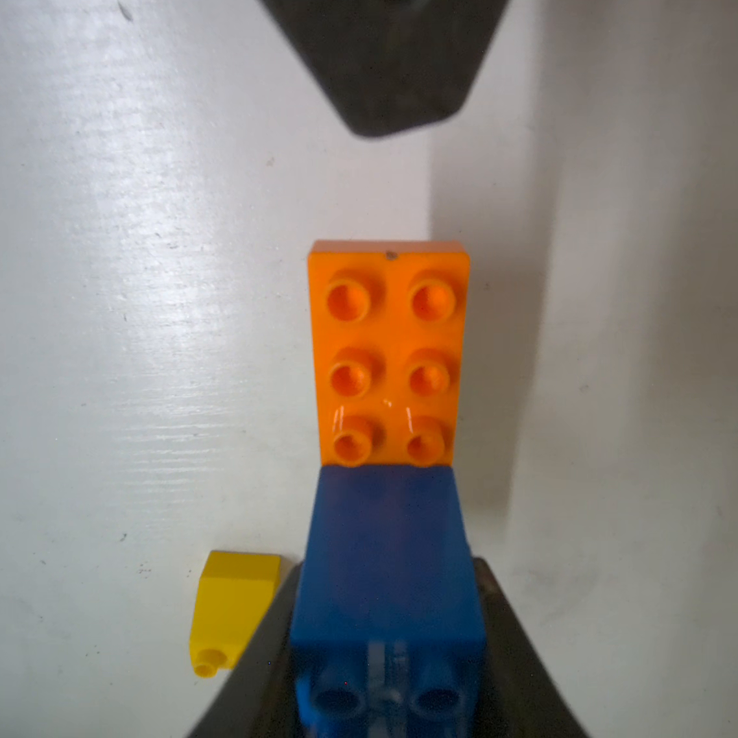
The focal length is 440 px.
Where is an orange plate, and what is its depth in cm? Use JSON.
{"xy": [390, 343], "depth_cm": 9.2}
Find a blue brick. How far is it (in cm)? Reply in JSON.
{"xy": [386, 567], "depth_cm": 8.0}
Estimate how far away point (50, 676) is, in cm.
23.5
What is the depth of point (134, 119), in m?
0.13
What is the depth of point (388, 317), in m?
0.09
